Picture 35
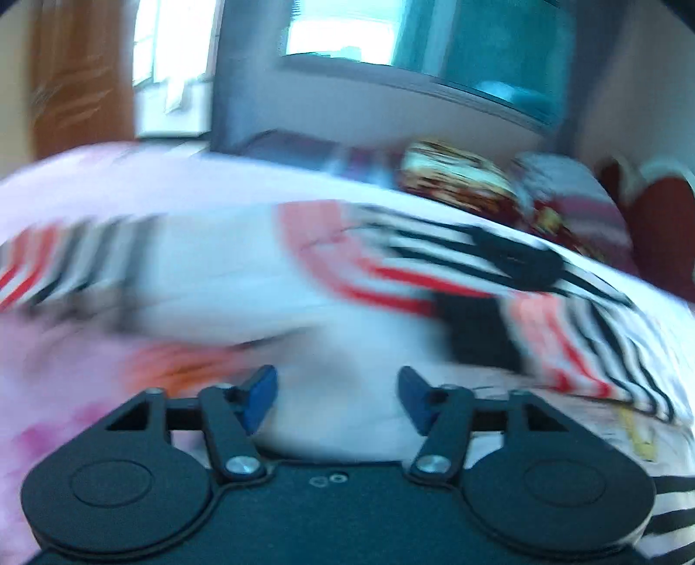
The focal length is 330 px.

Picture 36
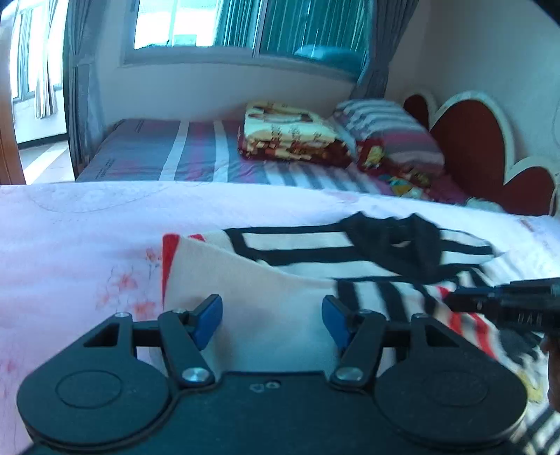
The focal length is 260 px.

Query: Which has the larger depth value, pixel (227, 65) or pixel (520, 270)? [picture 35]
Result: pixel (227, 65)
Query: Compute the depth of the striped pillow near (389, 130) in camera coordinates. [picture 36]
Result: around 1.165 metres
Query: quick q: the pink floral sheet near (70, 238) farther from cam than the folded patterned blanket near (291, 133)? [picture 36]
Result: no
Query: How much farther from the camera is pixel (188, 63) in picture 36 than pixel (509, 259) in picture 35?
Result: 0.897 metres
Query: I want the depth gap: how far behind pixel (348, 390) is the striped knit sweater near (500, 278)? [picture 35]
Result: around 0.128 metres
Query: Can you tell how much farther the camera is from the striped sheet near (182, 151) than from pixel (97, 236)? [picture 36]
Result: around 0.856 metres
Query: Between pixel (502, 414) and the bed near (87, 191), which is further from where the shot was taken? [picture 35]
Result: the bed near (87, 191)
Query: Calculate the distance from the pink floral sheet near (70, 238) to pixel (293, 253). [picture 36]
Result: around 0.219 metres
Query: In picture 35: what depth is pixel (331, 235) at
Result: around 0.300 metres
